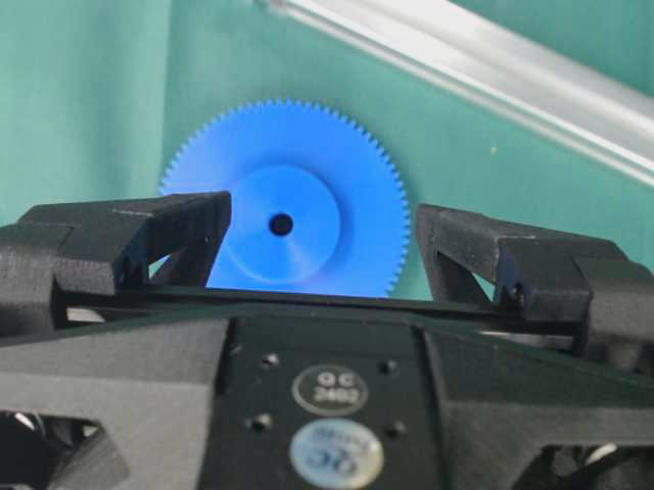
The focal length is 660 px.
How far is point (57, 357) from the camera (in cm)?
9.1
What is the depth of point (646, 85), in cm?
28.3
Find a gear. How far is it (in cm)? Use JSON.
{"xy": [297, 209], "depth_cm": 28.8}
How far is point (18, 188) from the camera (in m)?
0.30
